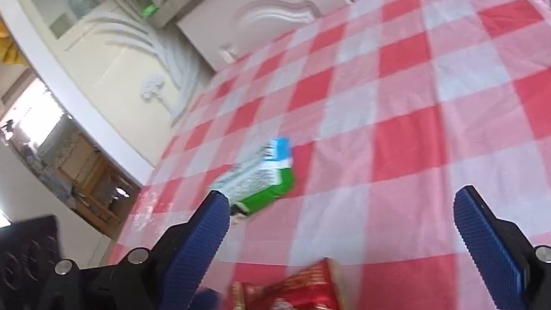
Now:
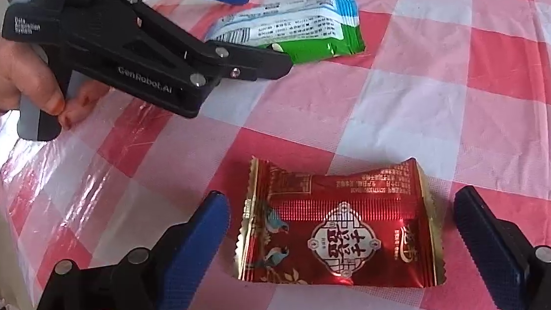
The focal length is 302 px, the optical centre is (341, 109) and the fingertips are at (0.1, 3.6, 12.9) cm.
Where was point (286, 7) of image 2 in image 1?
[244, 166]
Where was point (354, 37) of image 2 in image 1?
[289, 175]
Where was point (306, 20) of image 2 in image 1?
[256, 176]
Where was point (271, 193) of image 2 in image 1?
[248, 301]
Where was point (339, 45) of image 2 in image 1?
[277, 189]
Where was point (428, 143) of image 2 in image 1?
[344, 240]
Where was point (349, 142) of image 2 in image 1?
[294, 255]
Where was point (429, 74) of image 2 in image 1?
[342, 184]
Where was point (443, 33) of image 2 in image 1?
[352, 141]
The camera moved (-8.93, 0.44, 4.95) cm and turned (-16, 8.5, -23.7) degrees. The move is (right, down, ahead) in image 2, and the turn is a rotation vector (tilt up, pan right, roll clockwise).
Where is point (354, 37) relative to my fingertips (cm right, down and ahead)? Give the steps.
Same point in image 1: (289, 175)
Lens distortion: small
Without the rotation = (289, 175) rotated by (16, -8.5, 23.7) degrees = (237, 56)
Disparity in x = 237 - 354 = -117 px
Pixels from centre = 237 - 341 = -104 px
Depth = (focal length × move right - pixels from centre × move ahead) / disparity = (302 × (-8.93) - (-104) × 4.95) / (-117) = (-2696.86 - (-514.8)) / (-117) = -2182.06 / (-117) = 18.7 cm
Right of the camera ≈ 0.9 cm
Down from the camera ≈ -4.6 cm
Offset = (right, down, depth) - fingertips = (0.9, -4.6, 18.7) - (0.1, 3.6, 12.9) = (0.8, -8.2, 5.8) cm
Between the fingers? no
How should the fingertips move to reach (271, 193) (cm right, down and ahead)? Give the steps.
Same point in image 1: (248, 301)
Lens distortion: too large to triangulate
Depth ≈ 11.5 cm
Right of the camera ≈ -2.8 cm
Down from the camera ≈ 3.3 cm
Offset = (right, down, depth) - fingertips = (-2.8, 3.3, 11.5) - (0.1, 3.6, 12.9) = (-2.9, -0.3, -1.4) cm
Between the fingers? maybe
